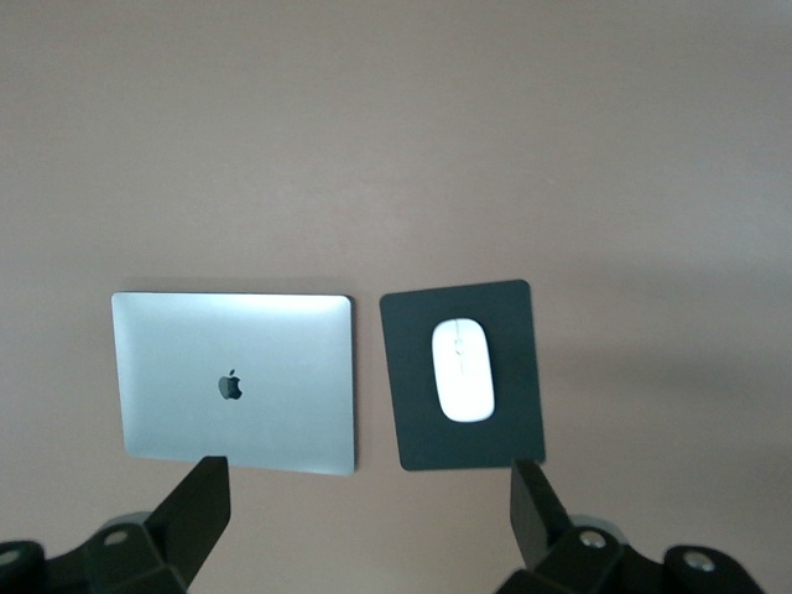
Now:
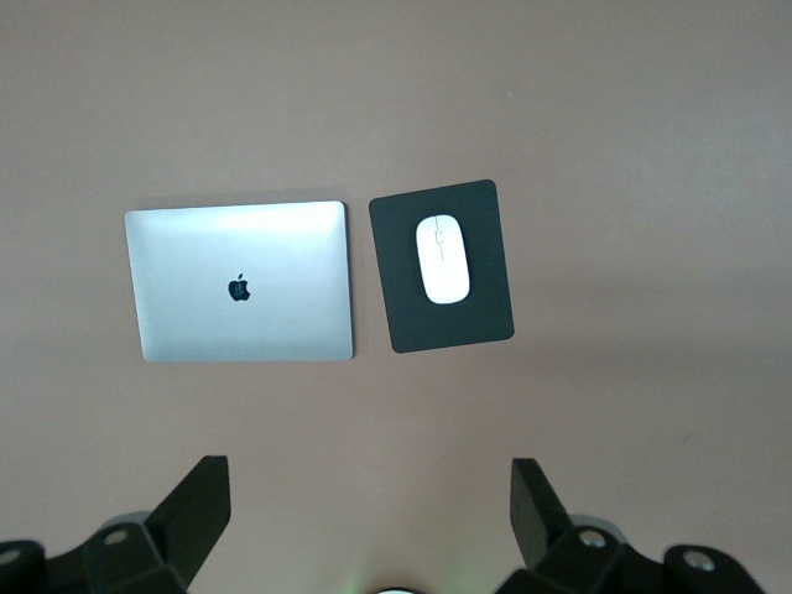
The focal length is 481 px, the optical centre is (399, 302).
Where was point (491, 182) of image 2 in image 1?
[525, 283]
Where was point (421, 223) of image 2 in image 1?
[439, 327]
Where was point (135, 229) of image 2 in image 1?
[122, 312]
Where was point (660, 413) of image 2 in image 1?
hidden
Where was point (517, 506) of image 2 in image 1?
on the gripper
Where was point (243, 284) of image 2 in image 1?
[234, 381]
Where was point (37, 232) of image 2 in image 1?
[23, 307]
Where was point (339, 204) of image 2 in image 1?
[345, 300]
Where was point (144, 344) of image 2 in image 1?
[126, 437]
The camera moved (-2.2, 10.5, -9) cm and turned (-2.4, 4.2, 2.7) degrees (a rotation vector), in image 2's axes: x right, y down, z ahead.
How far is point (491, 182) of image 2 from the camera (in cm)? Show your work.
In image 1: (525, 283)
Lens distortion: small
Corrected for the turn = (525, 283) rotated by (2.4, -4.2, -2.7) degrees = (487, 258)
Disparity in y = 258 − 182 = 76 px
Pixels from centre = 258 − 302 = -44 px
Depth = (focal length × move down − pixels from centre × move ahead) / disparity = (481 × 10.5 − (-44) × (-9)) / 76 = (5050.5 − 396) / 76 = 4654.5 / 76 = 61.2 cm
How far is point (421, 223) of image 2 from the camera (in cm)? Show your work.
In image 1: (439, 327)
Lens distortion: small
Corrected for the turn = (439, 327) rotated by (2.4, -4.2, -2.7) degrees = (404, 306)
Disparity in y = 306 − 223 = 83 px
Pixels from centre = 306 − 302 = 4 px
Depth = (focal length × move down − pixels from centre × move ahead) / disparity = (481 × 10.5 − 4 × (-9)) / 83 = (5050.5 − (-36)) / 83 = 5086.5 / 83 = 61.3 cm
